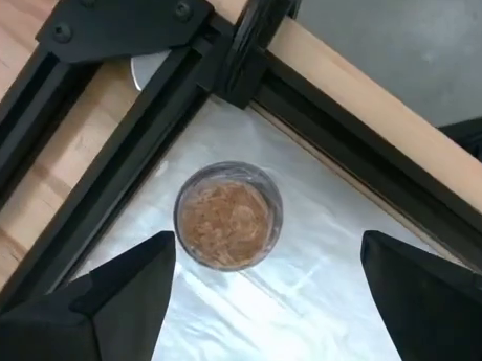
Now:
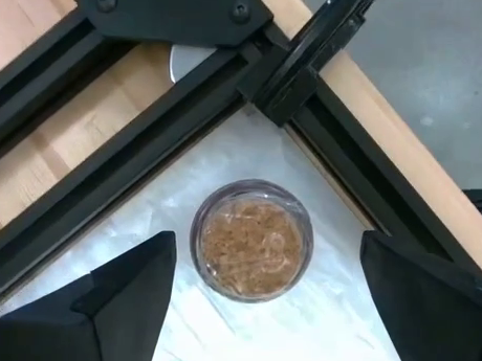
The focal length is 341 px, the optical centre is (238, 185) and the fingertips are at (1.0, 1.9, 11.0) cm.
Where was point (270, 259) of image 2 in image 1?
[243, 229]
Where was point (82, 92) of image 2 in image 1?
[65, 119]
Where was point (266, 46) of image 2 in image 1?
[215, 36]
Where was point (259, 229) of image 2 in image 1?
[227, 206]
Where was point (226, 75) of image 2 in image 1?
[186, 72]
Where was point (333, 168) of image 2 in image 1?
[303, 135]
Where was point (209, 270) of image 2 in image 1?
[193, 251]
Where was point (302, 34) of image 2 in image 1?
[242, 16]
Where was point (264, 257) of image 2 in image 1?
[238, 229]
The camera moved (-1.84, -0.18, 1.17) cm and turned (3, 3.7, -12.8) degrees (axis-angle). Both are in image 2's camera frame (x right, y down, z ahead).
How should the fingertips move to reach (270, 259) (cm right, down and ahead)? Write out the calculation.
Same point in image 1: (243, 229)
Lens distortion: small
Corrected for the turn = (243, 229) rotated by (-3, -3.7, 12.8) degrees = (209, 245)
Shift in x = 209 - 270 = -61 px
Pixels from centre = 209 - 238 = -29 px
Depth = (focal length * move right - pixels from centre * move ahead) / shift = (341 * (-1.84) - (-29) * 1.17) / (-61) = (-627.44 - (-33.93)) / (-61) = -593.51 / (-61) = 9.7 cm
Right of the camera = (x - centre x) * depth / focal length = (270 - 238) * 9.7 / 341 = 0.9 cm
Down from the camera = (y - centre y) * depth / focal length = (259 - 185) * 9.7 / 341 = 2.1 cm
Offset = (right, down, depth) - fingertips = (0.9, 2.1, 9.7) - (1.0, 1.9, 11.0) = (-0.1, 0.2, -1.3) cm
Between the fingers? yes
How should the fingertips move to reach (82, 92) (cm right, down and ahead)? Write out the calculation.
Same point in image 1: (65, 119)
Lens distortion: small
Corrected for the turn = (65, 119) rotated by (-3, -3.7, 12.8) degrees = (56, 95)
Shift in x = 56 - 82 = -26 px
Pixels from centre = 56 - 238 = -182 px
Depth = (focal length * move right - pixels from centre * move ahead) / shift = (341 * (-1.84) - (-182) * 1.17) / (-26) = (-627.44 - (-212.94)) / (-26) = -414.5 / (-26) = 15.9 cm
Right of the camera = (x - centre x) * depth / focal length = (82 - 238) * 15.9 / 341 = -7.3 cm
Down from the camera = (y - centre y) * depth / focal length = (92 - 185) * 15.9 / 341 = -4.3 cm
Offset = (right, down, depth) - fingertips = (-7.3, -4.3, 15.9) - (1.0, 1.9, 11.0) = (-8.3, -6.2, 4.9) cm
Between the fingers? no
